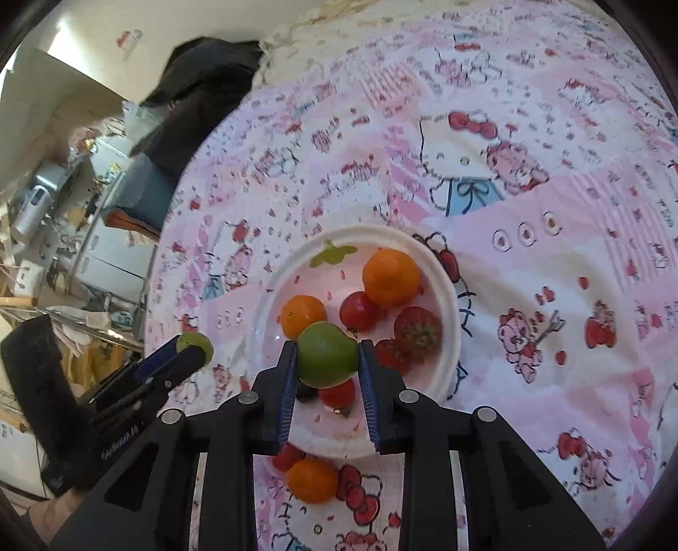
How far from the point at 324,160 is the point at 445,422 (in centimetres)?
32.6

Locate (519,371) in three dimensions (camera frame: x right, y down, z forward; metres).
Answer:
(0.129, 0.061, 0.134)

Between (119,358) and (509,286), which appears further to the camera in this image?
(119,358)

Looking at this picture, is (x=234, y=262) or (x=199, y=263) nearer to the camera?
(x=234, y=262)

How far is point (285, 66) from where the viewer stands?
665 mm

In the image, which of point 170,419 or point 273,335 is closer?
point 170,419

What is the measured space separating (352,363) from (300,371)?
2.4 centimetres

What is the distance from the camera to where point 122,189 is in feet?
1.329

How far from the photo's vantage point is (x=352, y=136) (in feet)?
0.984

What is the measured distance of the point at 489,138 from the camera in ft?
0.593

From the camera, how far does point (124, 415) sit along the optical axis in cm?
10.0

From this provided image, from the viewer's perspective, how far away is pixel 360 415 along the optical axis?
0.188 metres

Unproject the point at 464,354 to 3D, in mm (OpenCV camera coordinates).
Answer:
(96, 51, 162)

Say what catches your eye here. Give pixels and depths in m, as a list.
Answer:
- orange (312,480): 0.159 m
- white bowl (446,311): 0.165 m
- red tomato (288,457): 0.187 m

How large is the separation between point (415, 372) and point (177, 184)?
1.993 feet

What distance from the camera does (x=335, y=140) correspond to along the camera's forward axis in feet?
1.045

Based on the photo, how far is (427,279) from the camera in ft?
0.610

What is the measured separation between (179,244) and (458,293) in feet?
1.432
